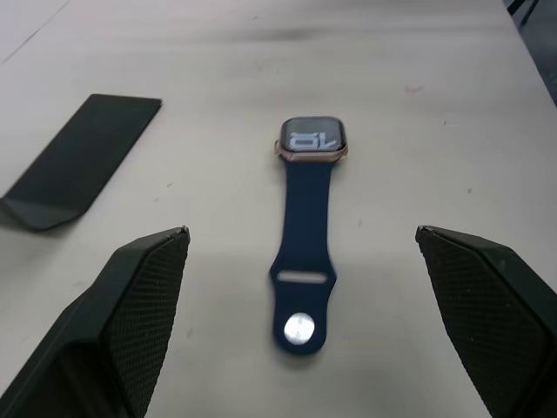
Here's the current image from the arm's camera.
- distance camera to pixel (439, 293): 90 millimeters.
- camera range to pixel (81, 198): 191 millimeters.
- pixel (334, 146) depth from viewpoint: 181 millimeters.
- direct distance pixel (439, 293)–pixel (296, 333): 60 millimeters.
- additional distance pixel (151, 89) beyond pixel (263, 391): 133 millimeters.
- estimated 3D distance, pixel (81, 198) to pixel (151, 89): 103 millimeters.
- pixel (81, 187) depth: 197 millimeters.
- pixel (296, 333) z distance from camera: 131 millimeters.
